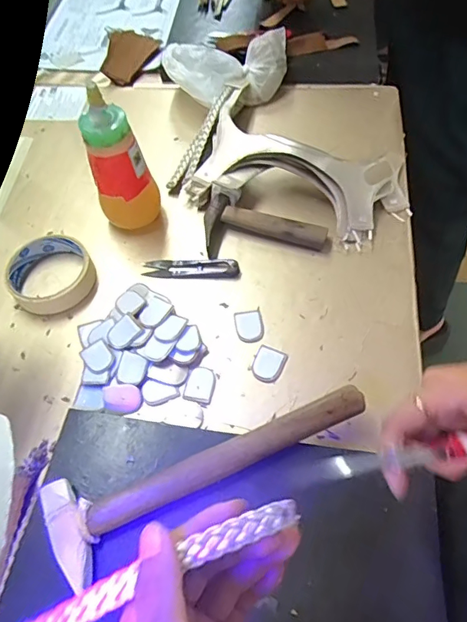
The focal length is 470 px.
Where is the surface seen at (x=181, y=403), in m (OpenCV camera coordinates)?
(-0.047, 0.083, 0.422)

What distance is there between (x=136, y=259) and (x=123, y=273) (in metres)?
0.021

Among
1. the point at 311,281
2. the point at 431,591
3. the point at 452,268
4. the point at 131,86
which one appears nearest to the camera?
the point at 431,591

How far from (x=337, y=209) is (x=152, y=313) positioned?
8.99 inches

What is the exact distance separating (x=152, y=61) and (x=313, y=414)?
0.577 meters

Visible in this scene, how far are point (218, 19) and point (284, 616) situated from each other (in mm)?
766

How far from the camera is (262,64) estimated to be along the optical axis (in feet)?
2.021

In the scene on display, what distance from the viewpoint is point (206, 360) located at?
441 mm

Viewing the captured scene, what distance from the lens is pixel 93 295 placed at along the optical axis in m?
0.493

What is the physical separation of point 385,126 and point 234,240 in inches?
9.67

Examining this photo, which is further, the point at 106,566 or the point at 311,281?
the point at 311,281

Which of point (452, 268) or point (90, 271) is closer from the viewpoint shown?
point (90, 271)

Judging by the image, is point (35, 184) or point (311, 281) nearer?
point (311, 281)

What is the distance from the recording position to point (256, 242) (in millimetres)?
512

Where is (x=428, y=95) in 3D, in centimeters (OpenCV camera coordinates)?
(28.8, -31.9, 70.0)

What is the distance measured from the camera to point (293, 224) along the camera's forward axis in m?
0.500

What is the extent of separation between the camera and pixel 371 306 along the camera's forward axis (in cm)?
46.1

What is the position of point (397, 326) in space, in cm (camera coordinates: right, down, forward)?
(15.5, 1.4, 44.8)

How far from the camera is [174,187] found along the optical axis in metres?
0.549

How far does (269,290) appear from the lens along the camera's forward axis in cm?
47.7

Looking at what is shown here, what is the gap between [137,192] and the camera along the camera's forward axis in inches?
19.27

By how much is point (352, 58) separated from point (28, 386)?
0.591 metres

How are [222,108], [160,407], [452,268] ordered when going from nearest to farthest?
[160,407], [222,108], [452,268]
